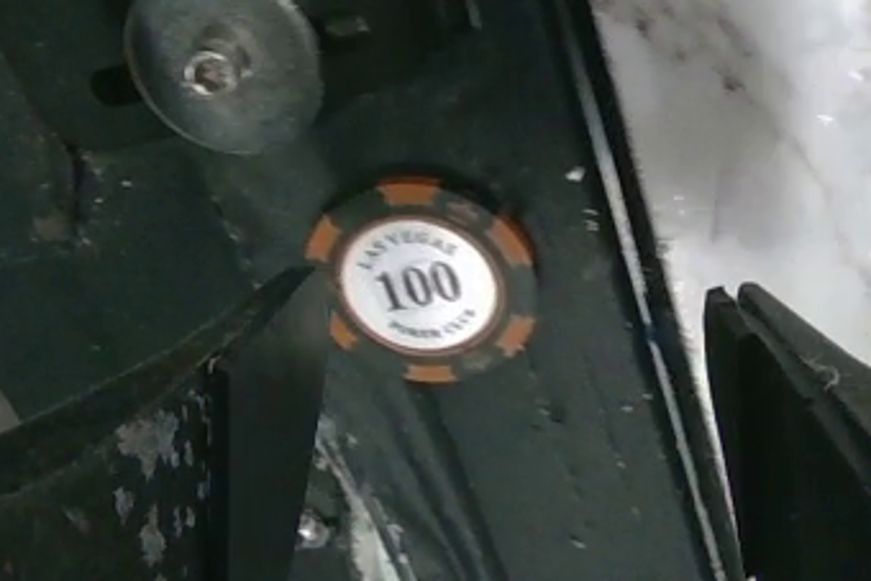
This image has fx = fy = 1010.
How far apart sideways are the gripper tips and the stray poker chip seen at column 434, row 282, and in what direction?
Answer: left by 1.5 cm
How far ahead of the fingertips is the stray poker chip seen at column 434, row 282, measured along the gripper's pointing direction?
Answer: approximately 1.4 cm
